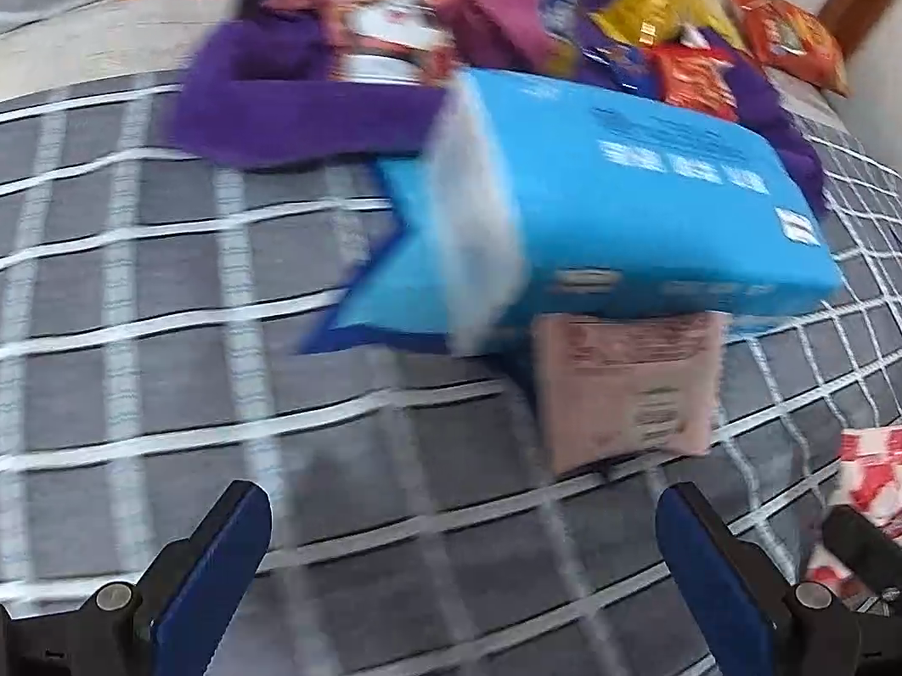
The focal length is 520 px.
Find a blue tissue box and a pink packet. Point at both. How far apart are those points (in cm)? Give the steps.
Blue tissue box: at (570, 197), depth ≈ 14.0 cm
Pink packet: at (622, 389), depth ≈ 15.7 cm
Offset across the image ≈ 5.8 cm
Depth offset = 15.7 - 14.0 = 1.7 cm
Total distance = √(offset across the image² + depth offset²) = √(5.8² + 1.7²) = 6.0 cm
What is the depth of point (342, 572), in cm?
13.1
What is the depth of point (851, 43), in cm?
47.8
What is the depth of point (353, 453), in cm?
14.8
